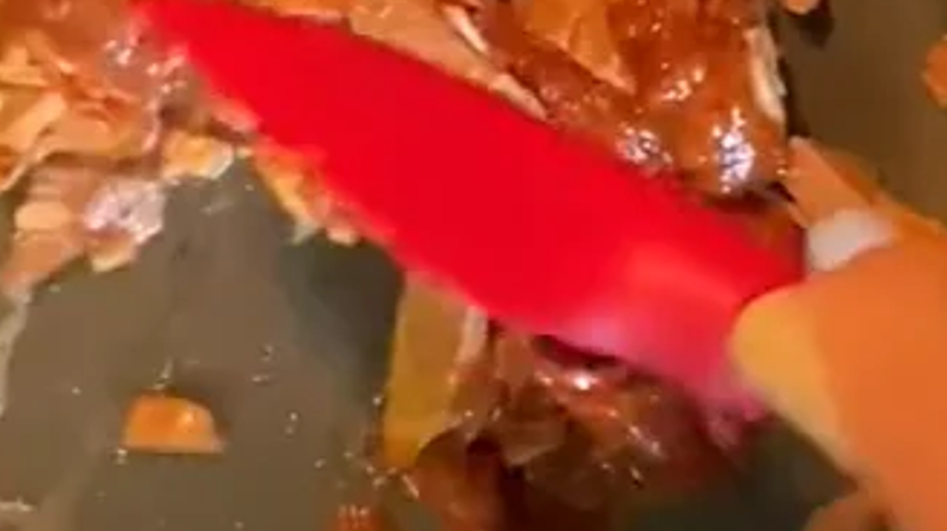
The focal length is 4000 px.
The distance from the camera to the red silicone spatula comes out to 53.7 cm.
